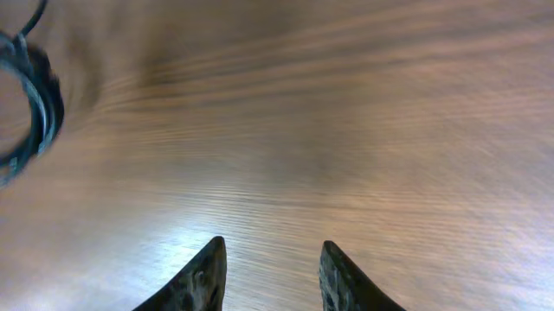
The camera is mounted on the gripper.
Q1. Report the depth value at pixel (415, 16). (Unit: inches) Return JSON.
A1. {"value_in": 5.4}

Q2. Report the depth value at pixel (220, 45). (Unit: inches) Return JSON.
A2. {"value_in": 7.8}

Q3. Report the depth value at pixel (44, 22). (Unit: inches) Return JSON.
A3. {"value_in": 12.9}

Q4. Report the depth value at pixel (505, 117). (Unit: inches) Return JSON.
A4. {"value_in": 4.8}

